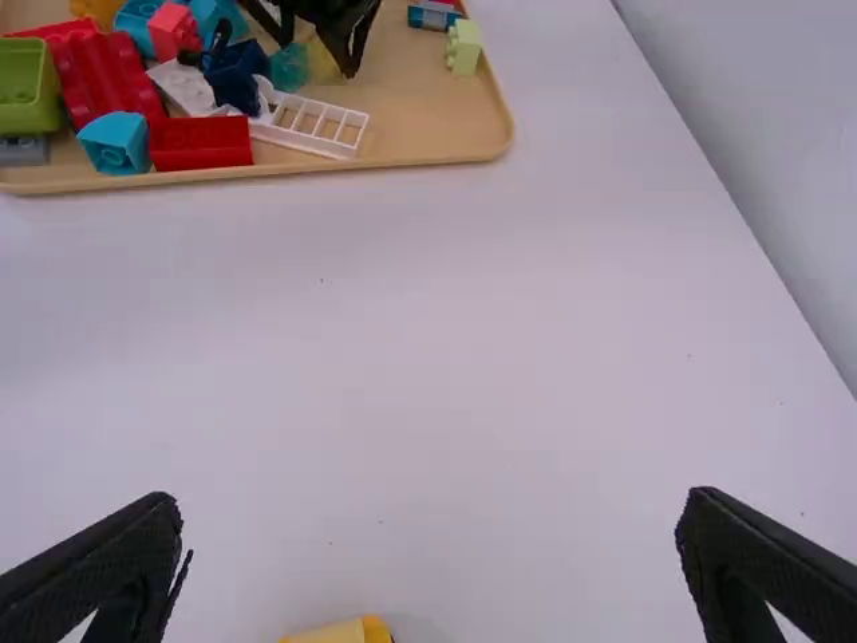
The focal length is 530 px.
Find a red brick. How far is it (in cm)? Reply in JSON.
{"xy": [201, 144], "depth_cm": 34.9}
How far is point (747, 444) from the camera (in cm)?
33.6
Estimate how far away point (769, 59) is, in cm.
41.9
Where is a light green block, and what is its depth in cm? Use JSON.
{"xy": [462, 48], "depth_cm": 43.4}
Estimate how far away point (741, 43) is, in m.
0.44
